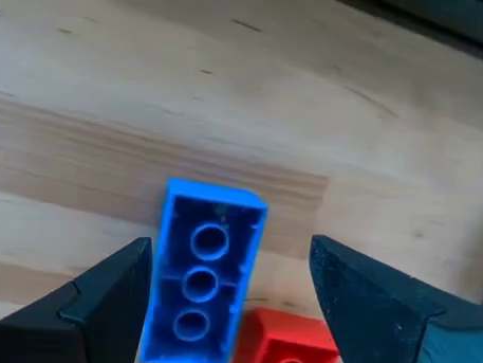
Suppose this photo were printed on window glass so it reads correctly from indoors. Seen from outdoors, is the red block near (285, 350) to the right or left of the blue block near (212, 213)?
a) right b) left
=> b) left
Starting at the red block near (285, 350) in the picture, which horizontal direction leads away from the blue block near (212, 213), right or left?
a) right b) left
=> a) right
